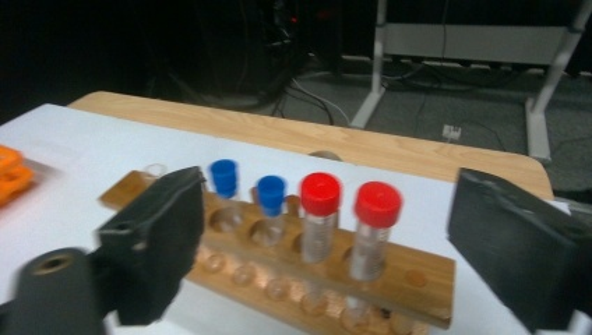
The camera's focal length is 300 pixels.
The width of the red cap located at 379,201 is 19 millimetres.
From the lens, the red cap located at 379,201 is about 135 millimetres away.
